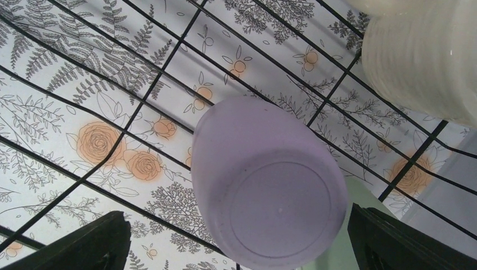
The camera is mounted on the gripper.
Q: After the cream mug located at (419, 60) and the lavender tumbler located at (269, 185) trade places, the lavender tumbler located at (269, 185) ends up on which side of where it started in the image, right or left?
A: right
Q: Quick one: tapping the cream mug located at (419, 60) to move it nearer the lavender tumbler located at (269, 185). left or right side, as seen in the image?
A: right
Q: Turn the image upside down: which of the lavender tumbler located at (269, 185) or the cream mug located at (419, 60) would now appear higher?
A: the lavender tumbler
